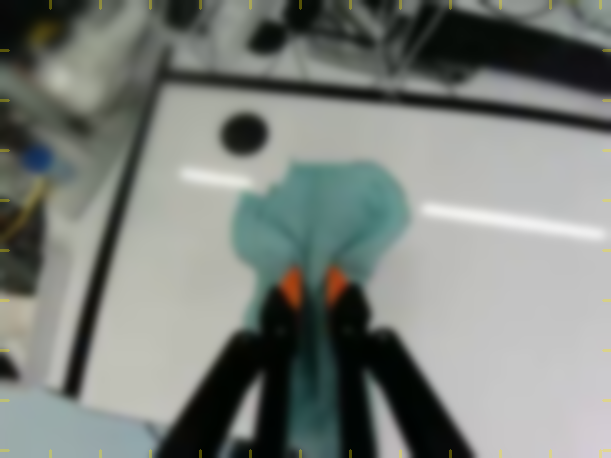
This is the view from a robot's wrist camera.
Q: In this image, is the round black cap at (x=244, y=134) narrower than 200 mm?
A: yes
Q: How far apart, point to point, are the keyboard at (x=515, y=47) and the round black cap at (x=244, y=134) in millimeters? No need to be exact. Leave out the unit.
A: 553
